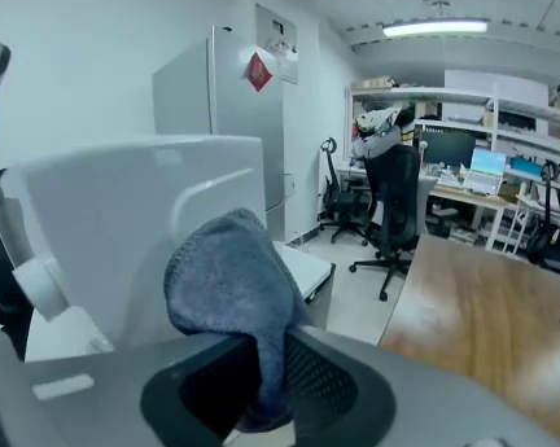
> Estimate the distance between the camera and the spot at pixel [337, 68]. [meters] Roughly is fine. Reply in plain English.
It's 2.2 m away.
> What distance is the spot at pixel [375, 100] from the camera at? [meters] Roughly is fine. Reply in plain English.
2.6 m, roughly.
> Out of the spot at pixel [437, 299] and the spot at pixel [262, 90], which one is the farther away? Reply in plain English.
The spot at pixel [262, 90] is farther.
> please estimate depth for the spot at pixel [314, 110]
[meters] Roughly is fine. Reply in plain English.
1.8 m from the camera.
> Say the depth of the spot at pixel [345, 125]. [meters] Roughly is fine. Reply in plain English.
About 2.7 m.
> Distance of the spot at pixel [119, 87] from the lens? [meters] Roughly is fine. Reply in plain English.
Around 0.8 m.
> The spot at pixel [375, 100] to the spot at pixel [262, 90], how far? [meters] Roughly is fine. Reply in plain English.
Roughly 2.6 m.
